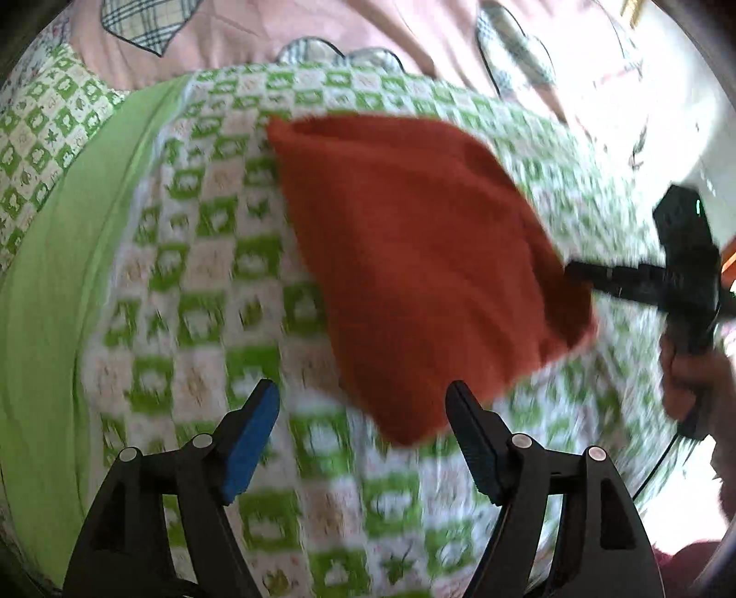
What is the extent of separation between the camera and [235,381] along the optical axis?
174mm

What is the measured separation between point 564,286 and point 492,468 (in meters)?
0.190

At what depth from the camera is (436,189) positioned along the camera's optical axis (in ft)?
0.684

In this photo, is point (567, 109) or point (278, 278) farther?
point (567, 109)

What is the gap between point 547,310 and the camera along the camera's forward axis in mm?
196

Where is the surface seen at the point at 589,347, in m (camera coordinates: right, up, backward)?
(0.240, -0.040, -0.230)

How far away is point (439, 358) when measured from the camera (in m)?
0.165

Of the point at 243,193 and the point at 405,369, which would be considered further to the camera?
the point at 243,193

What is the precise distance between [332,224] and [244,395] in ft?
0.426

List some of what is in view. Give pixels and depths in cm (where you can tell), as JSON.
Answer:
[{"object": "green-and-white checked blanket", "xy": [193, 285], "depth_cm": 19.3}, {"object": "plain green sheet", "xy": [51, 276]}, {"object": "folded rust-orange knit garment", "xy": [414, 258], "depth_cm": 18.5}]

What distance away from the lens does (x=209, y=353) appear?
0.177m

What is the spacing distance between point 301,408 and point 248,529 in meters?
0.095

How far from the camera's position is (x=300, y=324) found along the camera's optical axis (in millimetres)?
197

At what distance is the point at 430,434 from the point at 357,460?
0.050m

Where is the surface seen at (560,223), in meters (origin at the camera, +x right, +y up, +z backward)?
(0.250, 0.110, -0.285)

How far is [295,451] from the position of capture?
162mm

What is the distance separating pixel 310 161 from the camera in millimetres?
205
